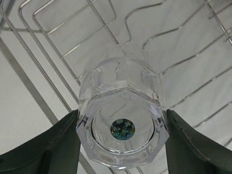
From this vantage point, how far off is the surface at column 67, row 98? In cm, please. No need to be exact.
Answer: 30 centimeters
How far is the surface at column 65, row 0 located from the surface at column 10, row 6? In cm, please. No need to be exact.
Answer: 7 centimeters
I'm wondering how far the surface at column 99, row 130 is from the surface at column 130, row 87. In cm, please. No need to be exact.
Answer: 3 centimeters
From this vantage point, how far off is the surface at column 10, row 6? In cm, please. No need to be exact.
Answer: 30 centimeters
